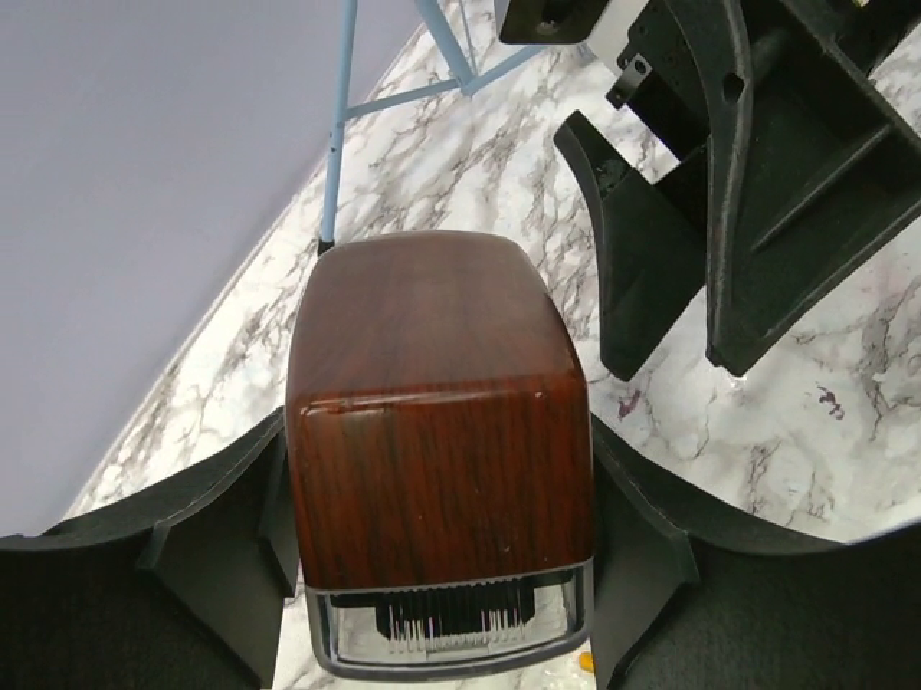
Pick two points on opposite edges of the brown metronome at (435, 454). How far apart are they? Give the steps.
True span ≈ 5.3 cm
Edge pixels: (291, 467), (589, 441)
Span in pixels = √((589 − 291)² + (467 − 441)²) = 299 px
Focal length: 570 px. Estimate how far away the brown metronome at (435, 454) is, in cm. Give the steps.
Distance from the camera = focal length × true span ÷ span in pixels = 570 × 5.3 ÷ 299 = 10.1 cm
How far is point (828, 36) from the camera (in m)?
0.153
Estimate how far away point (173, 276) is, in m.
0.660
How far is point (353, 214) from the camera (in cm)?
65.6
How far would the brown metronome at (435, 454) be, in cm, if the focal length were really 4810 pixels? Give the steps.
Distance from the camera = focal length × true span ÷ span in pixels = 4810 × 5.3 ÷ 299 = 85.3 cm
